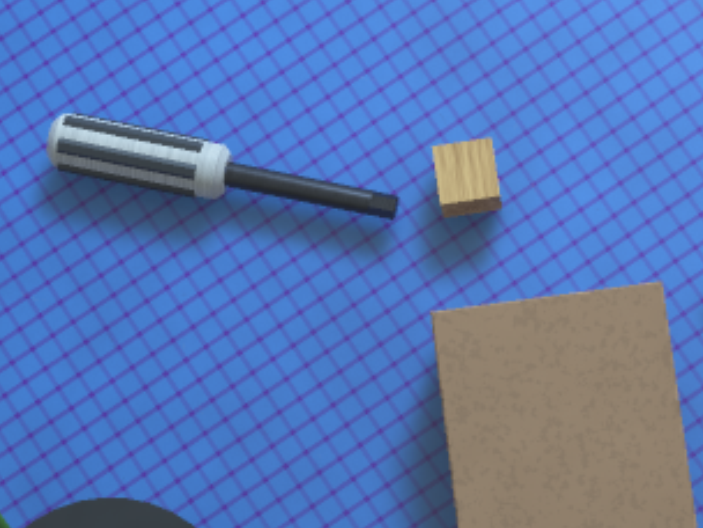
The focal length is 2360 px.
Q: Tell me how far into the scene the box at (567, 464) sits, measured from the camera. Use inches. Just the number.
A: 33.3
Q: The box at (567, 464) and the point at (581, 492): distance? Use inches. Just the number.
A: 0.4
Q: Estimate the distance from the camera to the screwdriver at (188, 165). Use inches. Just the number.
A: 35.8
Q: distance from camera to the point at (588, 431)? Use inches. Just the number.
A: 33.4
